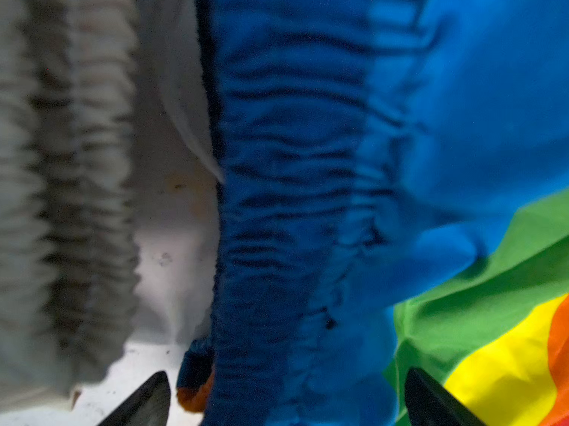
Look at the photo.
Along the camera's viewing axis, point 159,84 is 7.7 centimetres out.
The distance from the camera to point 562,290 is 10.0 centimetres.
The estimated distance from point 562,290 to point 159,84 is 16.5 centimetres.
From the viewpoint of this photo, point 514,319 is 10.6 centimetres away.
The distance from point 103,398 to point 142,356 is 2.6 centimetres.
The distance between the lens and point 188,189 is 8.8 centimetres.
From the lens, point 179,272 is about 9.5 centimetres away.
